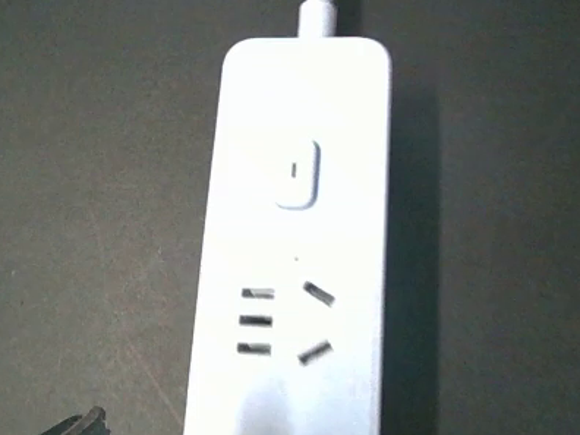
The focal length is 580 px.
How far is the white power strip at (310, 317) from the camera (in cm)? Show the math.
True size ≈ 4.3 cm
Opposite edges: (197, 313), (381, 320)
Size in the image = √((381 − 197)² + (320 − 313)²) = 184 px
Depth = focal length × true size ÷ size in the image = 580 × 4.3 ÷ 184 = 13.6 cm
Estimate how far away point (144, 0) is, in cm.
18.9
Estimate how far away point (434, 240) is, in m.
0.161
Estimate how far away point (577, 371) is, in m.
0.149
